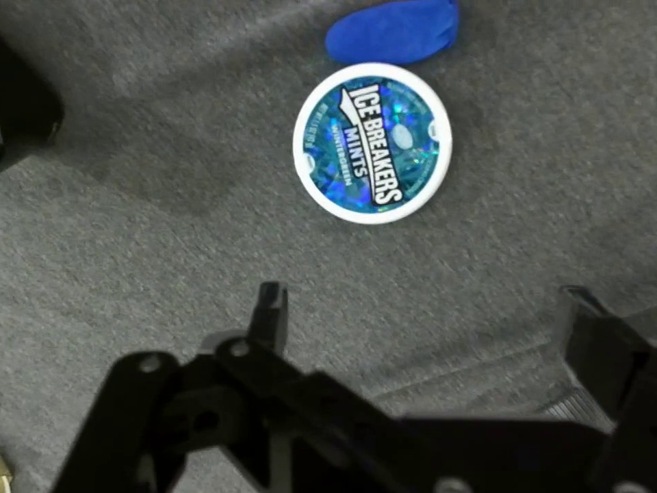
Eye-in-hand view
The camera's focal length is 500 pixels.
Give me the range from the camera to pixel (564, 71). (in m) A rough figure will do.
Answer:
approx. 0.25 m
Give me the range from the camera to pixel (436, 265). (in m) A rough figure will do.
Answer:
approx. 0.28 m
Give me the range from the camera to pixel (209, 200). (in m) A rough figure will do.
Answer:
approx. 0.28 m
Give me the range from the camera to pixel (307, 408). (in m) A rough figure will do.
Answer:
approx. 0.09 m
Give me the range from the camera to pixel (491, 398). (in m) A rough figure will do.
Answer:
approx. 0.31 m
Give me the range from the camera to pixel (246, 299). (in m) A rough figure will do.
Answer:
approx. 0.30 m
